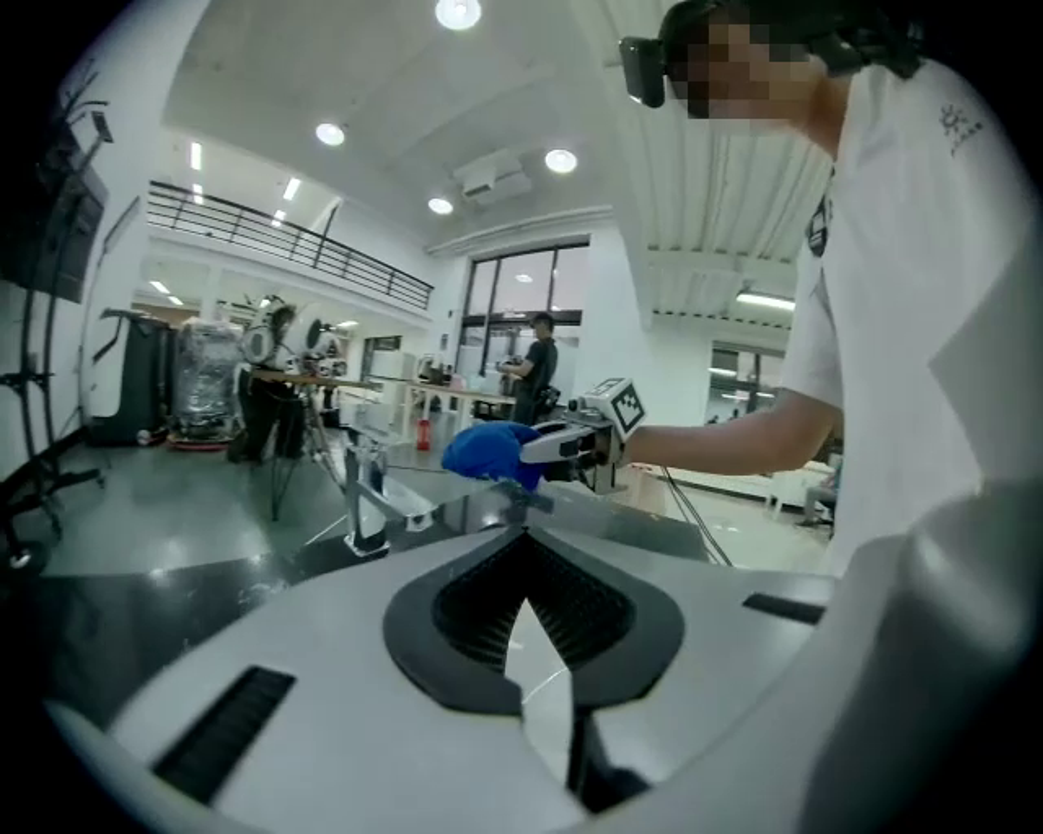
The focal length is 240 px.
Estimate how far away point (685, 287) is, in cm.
280.9
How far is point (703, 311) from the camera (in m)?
3.393
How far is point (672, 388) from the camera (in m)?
3.859
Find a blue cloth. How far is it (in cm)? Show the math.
Position in the image: (486, 450)
Edge pixels: (489, 478), (502, 422)
Apparent size = √((502 − 489)² + (478 − 422)²) = 57 px
Physical size ≈ 6.7 cm
Distance = focal length × physical size / apparent size = 240 × 6.7 / 57 = 28.2 cm
